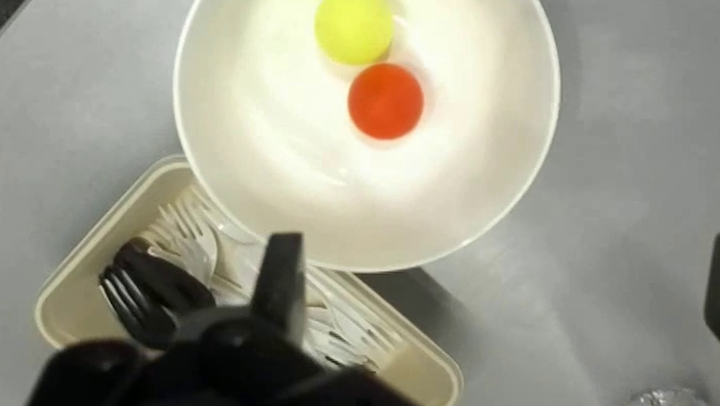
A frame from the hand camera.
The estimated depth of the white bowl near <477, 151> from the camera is 38.8 cm.
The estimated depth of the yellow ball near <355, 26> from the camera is 35.9 cm.
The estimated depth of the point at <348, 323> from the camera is 46.5 cm.
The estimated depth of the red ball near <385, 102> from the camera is 37.6 cm.
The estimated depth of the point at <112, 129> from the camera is 43.1 cm.
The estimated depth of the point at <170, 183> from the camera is 41.0 cm.
